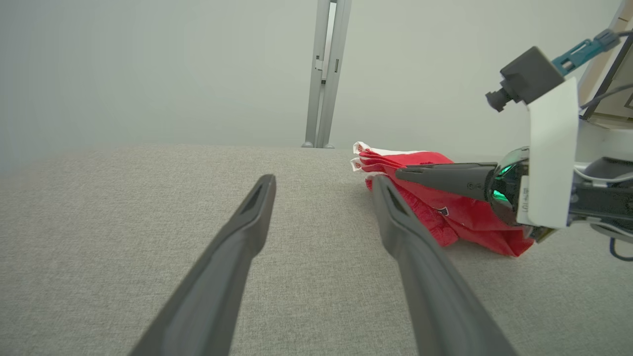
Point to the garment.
(464, 214)
